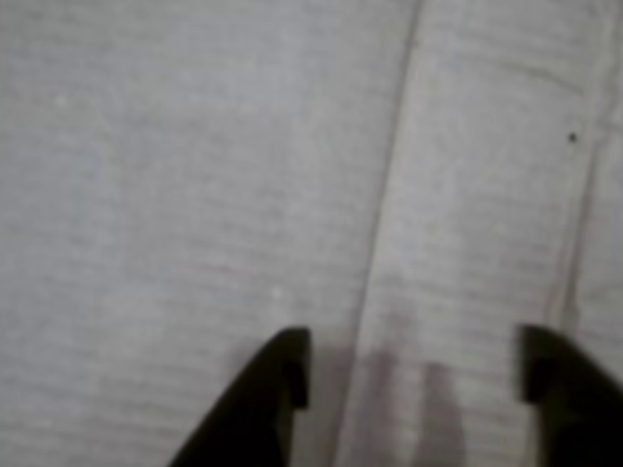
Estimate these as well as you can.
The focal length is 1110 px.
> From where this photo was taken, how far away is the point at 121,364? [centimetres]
roughly 20.4 cm
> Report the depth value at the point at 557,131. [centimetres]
roughly 20.6 cm
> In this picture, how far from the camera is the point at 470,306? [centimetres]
roughly 20.6 cm
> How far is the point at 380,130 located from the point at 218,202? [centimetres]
roughly 3.2 cm
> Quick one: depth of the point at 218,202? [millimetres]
roughly 203 mm
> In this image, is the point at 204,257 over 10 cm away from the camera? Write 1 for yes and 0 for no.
1
